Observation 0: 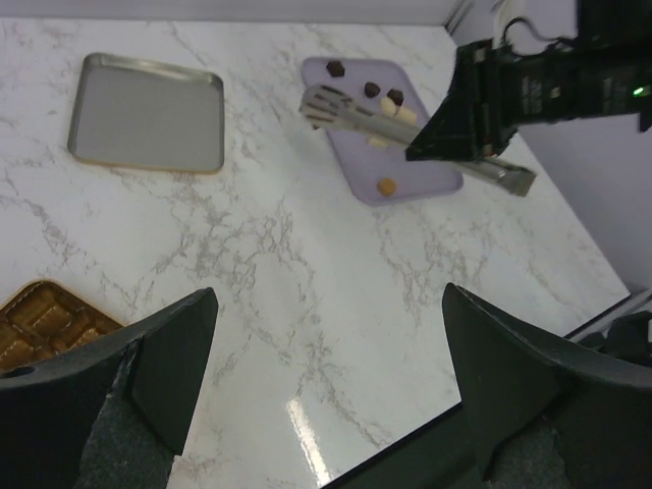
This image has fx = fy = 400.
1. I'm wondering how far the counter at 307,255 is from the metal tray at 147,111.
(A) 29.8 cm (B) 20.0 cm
(A) 29.8 cm
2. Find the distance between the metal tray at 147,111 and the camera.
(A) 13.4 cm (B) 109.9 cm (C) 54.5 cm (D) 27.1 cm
(C) 54.5 cm
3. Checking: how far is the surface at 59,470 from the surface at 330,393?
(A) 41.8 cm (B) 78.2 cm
(A) 41.8 cm
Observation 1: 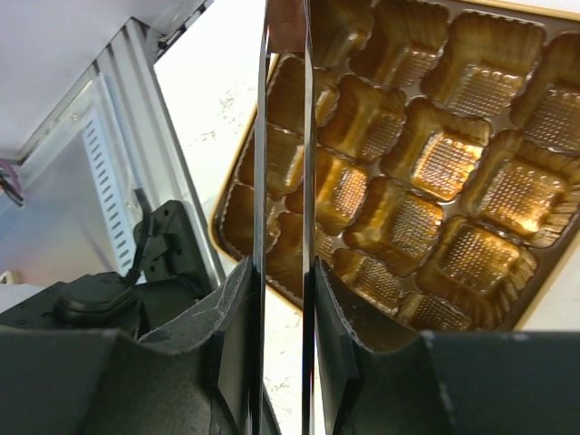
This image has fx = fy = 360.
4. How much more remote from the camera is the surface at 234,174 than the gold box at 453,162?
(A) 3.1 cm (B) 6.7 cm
(A) 3.1 cm
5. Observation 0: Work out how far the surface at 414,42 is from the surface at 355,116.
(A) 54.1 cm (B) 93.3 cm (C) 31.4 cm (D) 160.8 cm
(A) 54.1 cm
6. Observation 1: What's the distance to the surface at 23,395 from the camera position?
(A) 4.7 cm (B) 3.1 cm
(B) 3.1 cm
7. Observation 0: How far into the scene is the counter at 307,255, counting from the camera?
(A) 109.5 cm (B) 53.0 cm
(B) 53.0 cm
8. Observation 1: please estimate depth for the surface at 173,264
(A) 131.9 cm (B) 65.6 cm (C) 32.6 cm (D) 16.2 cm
(C) 32.6 cm
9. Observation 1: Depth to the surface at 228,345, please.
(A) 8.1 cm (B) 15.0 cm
(A) 8.1 cm
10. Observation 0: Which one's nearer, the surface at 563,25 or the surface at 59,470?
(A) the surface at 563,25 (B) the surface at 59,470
(B) the surface at 59,470
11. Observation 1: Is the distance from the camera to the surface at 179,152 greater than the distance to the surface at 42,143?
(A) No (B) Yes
(A) No
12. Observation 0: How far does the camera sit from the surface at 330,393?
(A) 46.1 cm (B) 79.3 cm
(A) 46.1 cm
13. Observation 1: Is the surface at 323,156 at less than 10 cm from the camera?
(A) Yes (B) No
(B) No
